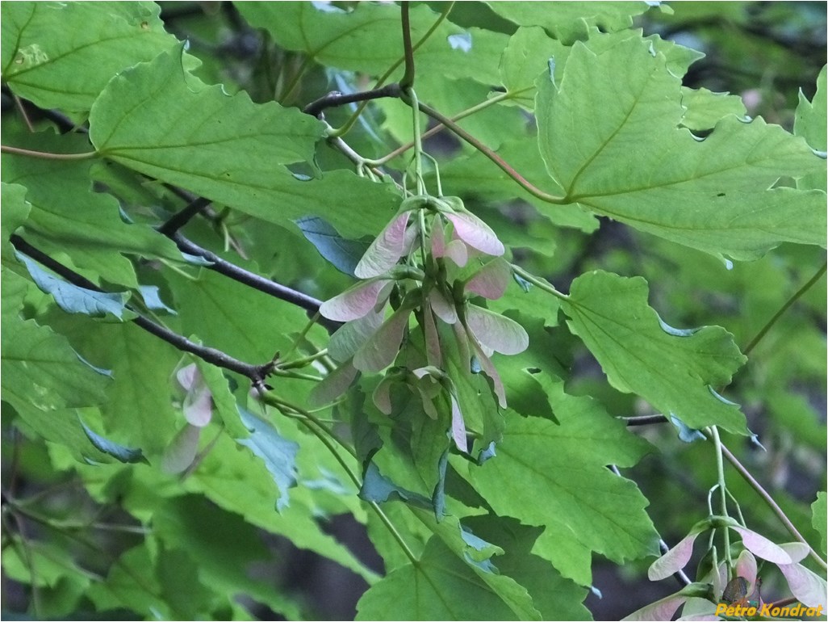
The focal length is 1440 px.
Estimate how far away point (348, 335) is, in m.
0.527
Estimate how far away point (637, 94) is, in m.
0.553
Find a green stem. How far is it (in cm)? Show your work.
Pixel: (336, 455)
Edges: (269, 393), (416, 562)
Size in the image = √((416 − 269)² + (562 − 393)²) = 224 px
Actual size ≈ 9.8 cm
Depth = focal length × actual size ÷ size in the image = 1440 × 9.8 ÷ 224 = 63.0 cm
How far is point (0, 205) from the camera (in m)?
0.541
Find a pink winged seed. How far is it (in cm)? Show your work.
Pixel: (353, 301)
Edges: (324, 316), (391, 281)
Size in the image = √((391 − 324)² + (316 − 281)²) = 76 px
Actual size ≈ 2.7 cm
Depth = focal length × actual size ÷ size in the image = 1440 × 2.7 ÷ 76 = 51.2 cm
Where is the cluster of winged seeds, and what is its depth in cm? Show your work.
Pixel: (437, 300)
Edges: (384, 411), (461, 203)
Size in the image = √((461 − 384)² + (411 − 203)²) = 222 px
Actual size ≈ 8.1 cm
Depth = focal length × actual size ÷ size in the image = 1440 × 8.1 ÷ 222 = 52.5 cm
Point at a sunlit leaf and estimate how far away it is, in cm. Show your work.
Pixel: (226, 148)
Edges: (102, 95), (387, 215)
Size in the image = √((387 − 102)² + (215 − 95)²) = 309 px
Actual size ≈ 12.4 cm
Depth = focal length × actual size ÷ size in the image = 1440 × 12.4 ÷ 309 = 57.8 cm
